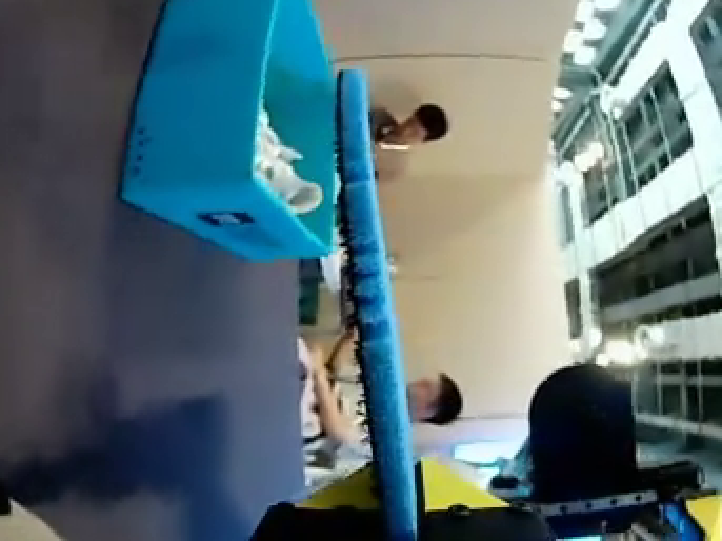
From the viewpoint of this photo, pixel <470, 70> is 2.26 m away.
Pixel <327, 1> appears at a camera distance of 1.87 m.
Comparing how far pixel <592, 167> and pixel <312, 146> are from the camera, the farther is pixel <592, 167>.
